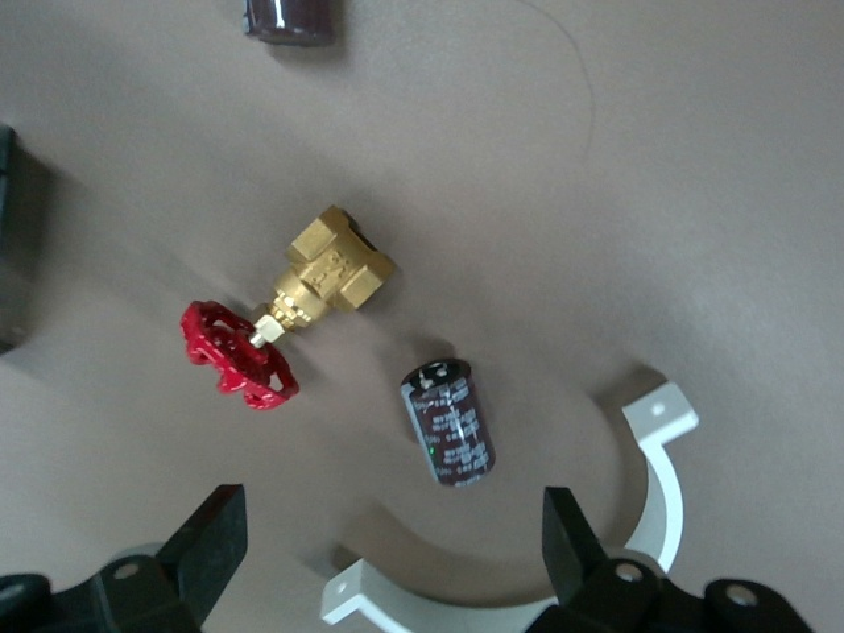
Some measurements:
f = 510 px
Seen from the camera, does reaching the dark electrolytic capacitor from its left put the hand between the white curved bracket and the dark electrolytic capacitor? no
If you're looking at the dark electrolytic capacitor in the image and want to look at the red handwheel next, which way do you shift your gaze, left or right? left
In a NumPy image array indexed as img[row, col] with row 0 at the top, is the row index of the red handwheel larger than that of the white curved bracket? no
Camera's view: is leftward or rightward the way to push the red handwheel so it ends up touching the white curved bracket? rightward
